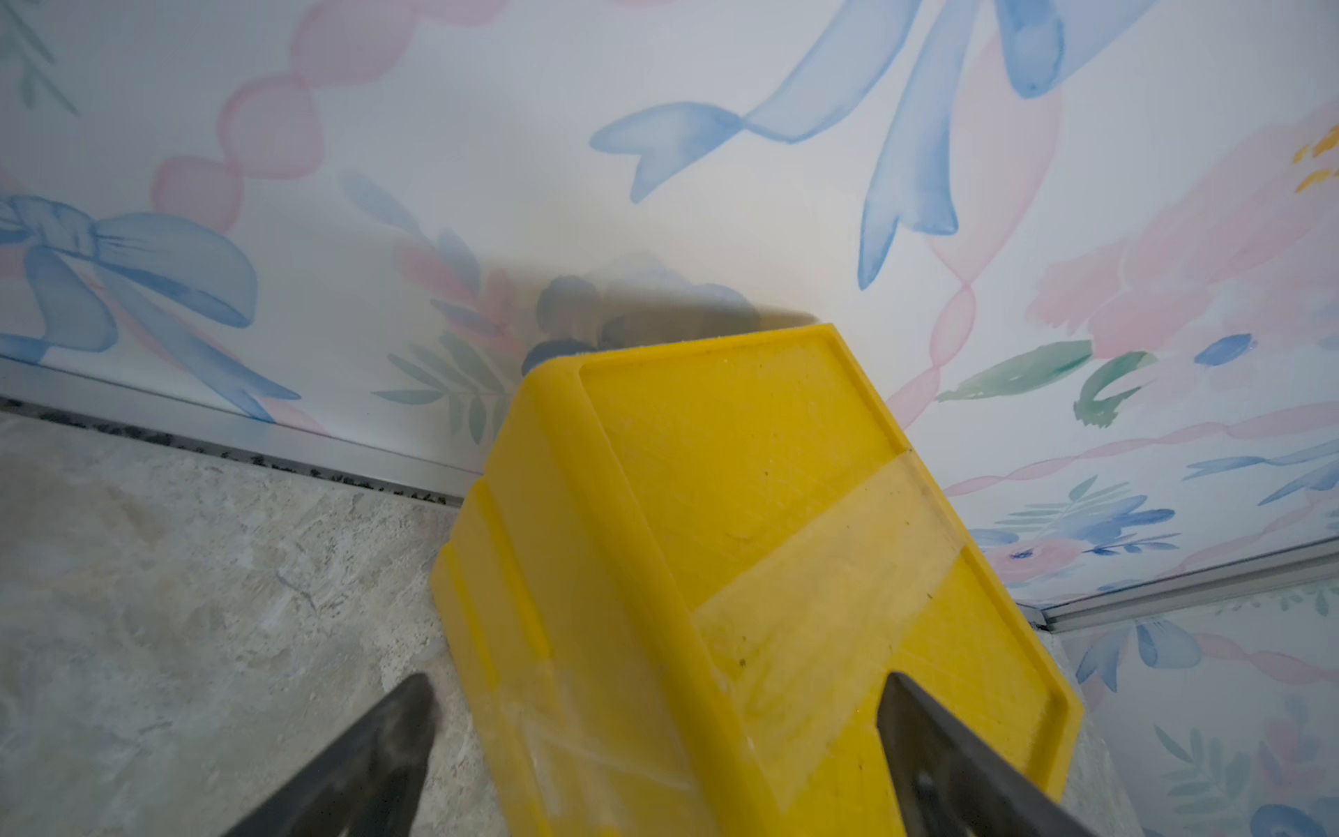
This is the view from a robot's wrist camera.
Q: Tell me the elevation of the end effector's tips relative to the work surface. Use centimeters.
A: 24.1
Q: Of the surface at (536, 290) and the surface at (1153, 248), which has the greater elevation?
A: surface at (1153, 248)
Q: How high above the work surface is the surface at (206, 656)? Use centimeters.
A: 0.0
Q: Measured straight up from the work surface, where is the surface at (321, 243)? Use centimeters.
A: 14.2
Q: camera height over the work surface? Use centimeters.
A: 33.3
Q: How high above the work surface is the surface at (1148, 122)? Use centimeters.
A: 36.4
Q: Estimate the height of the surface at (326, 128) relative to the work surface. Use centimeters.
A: 19.7
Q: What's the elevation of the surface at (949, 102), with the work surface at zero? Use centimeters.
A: 32.6
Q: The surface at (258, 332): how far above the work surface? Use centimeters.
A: 6.7
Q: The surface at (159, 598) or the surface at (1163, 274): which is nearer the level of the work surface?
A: surface at (159, 598)
